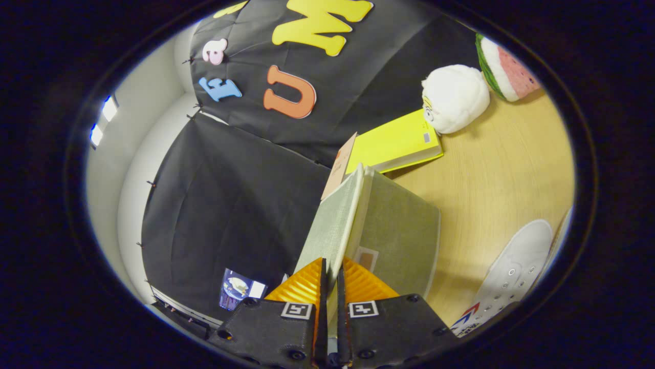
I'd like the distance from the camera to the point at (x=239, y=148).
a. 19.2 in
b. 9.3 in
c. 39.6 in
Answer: c.
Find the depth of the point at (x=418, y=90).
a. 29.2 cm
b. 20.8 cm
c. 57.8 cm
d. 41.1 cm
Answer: d.
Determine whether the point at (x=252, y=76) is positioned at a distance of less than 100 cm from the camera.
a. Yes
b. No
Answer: a.
